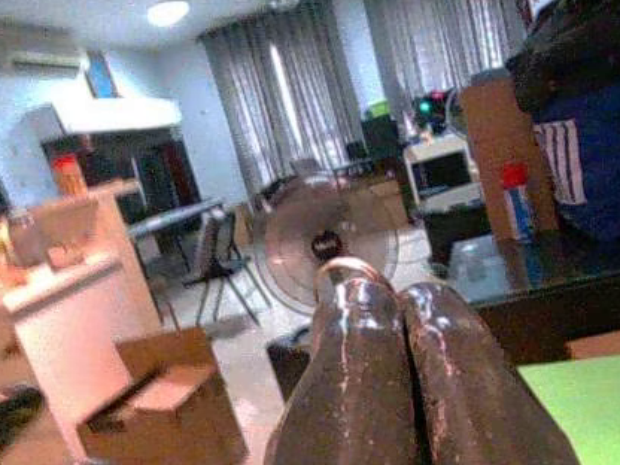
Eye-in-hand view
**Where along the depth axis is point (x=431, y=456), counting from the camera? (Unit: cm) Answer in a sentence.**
Point (x=431, y=456) lies at roughly 6.2 centimetres from the camera.

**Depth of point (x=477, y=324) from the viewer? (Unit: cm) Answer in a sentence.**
The range from the camera to point (x=477, y=324) is 7.9 centimetres.

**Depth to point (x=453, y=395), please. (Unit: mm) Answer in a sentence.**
The depth of point (x=453, y=395) is 64 millimetres.

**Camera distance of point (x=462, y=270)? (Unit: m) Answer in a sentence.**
The distance between the lens and point (x=462, y=270) is 1.192 metres.

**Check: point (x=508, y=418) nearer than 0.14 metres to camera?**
yes

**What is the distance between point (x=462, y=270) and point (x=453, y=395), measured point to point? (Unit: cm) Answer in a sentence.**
In the real scene, point (x=462, y=270) and point (x=453, y=395) are separated by 116.6 centimetres, point to point.

